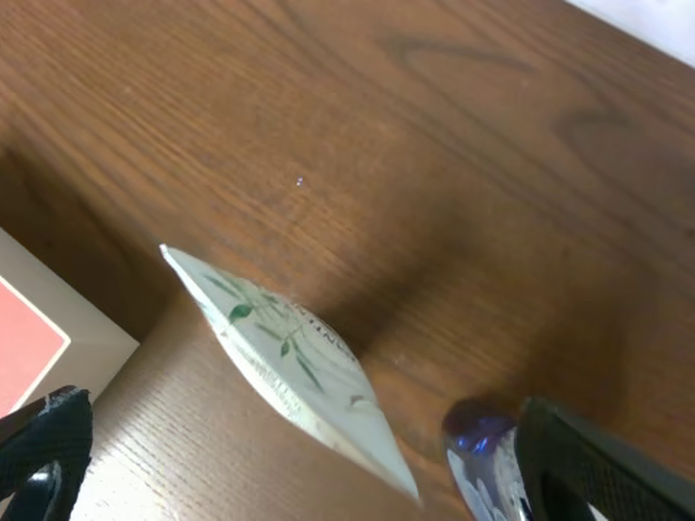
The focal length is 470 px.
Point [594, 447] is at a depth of 7.4 centimeters.
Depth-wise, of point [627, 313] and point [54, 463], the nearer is point [54, 463].
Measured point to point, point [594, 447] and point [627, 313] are 28.5 centimeters apart.
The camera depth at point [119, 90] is 32.9 centimeters.
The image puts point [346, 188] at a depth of 32.6 centimeters.
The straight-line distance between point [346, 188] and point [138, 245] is 14.8 centimeters.
